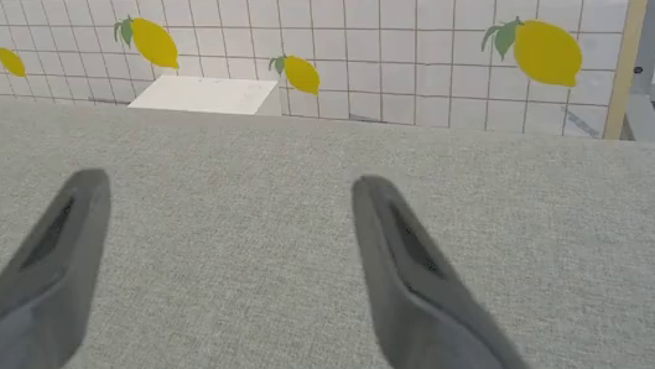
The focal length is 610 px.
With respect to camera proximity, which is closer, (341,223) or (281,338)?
(281,338)

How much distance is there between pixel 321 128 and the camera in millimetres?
402

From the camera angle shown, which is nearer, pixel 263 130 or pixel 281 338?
pixel 281 338

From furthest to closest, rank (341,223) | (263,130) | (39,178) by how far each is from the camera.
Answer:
1. (263,130)
2. (39,178)
3. (341,223)

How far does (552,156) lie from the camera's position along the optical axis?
360 mm

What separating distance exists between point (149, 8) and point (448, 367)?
3.104 ft

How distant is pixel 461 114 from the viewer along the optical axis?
2.964 ft

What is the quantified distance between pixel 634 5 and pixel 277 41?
0.447 metres

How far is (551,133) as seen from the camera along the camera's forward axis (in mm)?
886

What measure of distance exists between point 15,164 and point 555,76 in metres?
0.690

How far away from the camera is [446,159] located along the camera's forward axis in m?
0.359

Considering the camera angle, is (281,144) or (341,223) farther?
(281,144)

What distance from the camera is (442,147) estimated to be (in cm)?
37.4

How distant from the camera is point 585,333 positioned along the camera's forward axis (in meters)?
0.247

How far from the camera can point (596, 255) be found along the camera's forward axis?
0.284m

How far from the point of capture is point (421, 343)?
0.273ft

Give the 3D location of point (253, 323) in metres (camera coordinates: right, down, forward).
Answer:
(-0.030, 0.056, 0.251)

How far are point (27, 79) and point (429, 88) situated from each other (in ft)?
2.430

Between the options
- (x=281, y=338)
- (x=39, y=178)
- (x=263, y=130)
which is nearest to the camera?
(x=281, y=338)

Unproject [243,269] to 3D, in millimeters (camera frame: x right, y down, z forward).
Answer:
(-38, 39, 278)

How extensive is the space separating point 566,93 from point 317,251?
659mm

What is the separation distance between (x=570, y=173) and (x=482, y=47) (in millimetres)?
531

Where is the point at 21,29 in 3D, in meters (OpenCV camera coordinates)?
(-0.552, -0.281, 1.017)
